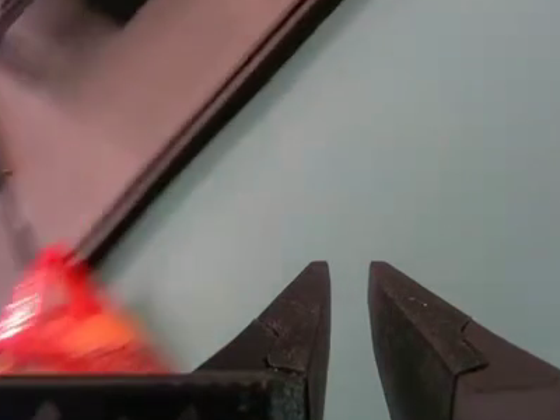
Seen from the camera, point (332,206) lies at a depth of 244 millimeters.
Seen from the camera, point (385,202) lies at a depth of 230 millimeters.
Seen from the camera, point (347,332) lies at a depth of 212 millimeters.
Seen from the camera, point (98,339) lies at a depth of 258 millimeters.
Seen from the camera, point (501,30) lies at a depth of 236 millimeters.
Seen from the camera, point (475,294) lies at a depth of 190 millimeters.
